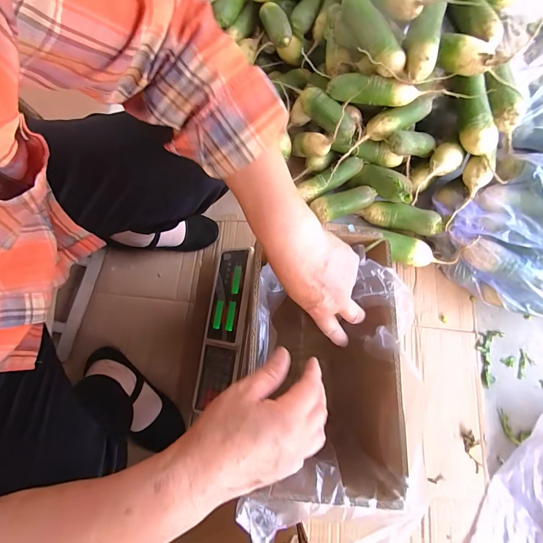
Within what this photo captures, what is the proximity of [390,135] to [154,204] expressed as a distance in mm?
516

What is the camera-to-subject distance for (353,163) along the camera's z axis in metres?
0.71

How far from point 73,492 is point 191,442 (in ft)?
0.28

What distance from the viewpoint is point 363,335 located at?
378mm

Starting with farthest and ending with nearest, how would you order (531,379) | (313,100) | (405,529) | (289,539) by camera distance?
(531,379)
(313,100)
(289,539)
(405,529)

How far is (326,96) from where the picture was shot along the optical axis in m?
0.64

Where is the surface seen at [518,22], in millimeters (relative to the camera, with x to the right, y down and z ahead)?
(575, -584, 711)

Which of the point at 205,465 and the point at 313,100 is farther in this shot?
the point at 313,100

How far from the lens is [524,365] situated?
2.373ft

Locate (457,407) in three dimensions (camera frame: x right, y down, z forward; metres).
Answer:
(0.369, 0.264, 0.692)

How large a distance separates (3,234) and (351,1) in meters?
0.68

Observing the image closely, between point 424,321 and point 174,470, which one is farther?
point 424,321

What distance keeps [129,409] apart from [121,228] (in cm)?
29.8

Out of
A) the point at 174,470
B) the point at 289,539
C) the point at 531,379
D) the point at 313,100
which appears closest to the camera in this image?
the point at 174,470

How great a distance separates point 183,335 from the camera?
0.71 metres

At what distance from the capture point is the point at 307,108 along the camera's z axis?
2.171 feet

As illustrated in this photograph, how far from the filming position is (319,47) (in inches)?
27.62

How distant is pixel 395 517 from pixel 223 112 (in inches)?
15.00

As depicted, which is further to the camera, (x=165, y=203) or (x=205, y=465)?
(x=165, y=203)

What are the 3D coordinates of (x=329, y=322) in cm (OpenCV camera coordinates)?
(5.9, 5.0, 34.4)

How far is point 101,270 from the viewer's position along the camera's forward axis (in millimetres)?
691

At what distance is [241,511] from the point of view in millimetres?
310

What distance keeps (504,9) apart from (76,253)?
41.54 inches
